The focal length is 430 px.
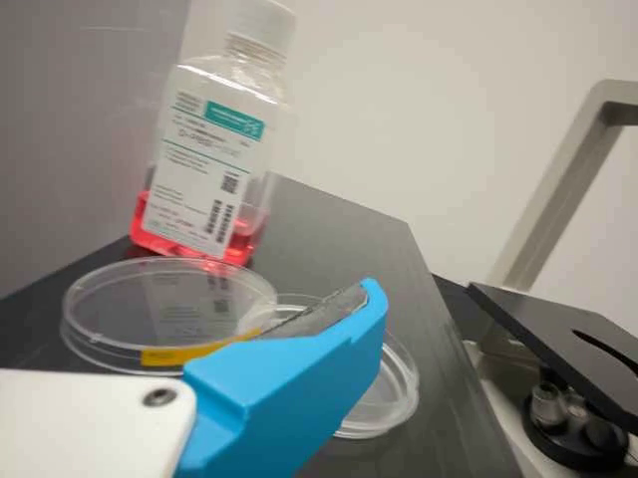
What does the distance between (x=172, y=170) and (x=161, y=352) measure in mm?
119

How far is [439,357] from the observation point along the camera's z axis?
0.936 feet

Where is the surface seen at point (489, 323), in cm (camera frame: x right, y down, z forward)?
(15.9, 8.0, 40.8)

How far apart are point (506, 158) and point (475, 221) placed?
14.9cm

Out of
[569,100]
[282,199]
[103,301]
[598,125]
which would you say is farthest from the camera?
[569,100]

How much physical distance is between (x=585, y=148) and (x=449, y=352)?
0.810 ft

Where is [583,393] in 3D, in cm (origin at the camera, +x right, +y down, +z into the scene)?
(16.7, 9.9, 27.8)

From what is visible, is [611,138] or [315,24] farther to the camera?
[315,24]

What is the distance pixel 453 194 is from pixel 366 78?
319 millimetres

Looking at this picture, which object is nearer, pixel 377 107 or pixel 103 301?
pixel 103 301

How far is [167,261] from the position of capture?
0.864ft

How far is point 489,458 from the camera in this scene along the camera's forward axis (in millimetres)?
206

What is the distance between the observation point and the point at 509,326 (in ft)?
1.117

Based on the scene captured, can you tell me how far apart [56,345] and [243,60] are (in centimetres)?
18.3

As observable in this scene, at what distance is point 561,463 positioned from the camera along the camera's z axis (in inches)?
12.99

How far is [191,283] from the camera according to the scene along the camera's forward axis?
0.255m

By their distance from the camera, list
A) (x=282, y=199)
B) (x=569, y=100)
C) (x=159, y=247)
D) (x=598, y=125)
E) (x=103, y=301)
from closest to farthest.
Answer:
(x=103, y=301)
(x=159, y=247)
(x=598, y=125)
(x=282, y=199)
(x=569, y=100)

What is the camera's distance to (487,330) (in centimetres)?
40.6

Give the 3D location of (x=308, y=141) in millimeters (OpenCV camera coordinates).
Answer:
(-25, -222, 998)

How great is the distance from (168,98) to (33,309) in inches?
5.25

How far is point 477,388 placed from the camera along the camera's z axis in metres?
0.263

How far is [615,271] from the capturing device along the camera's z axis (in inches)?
38.92
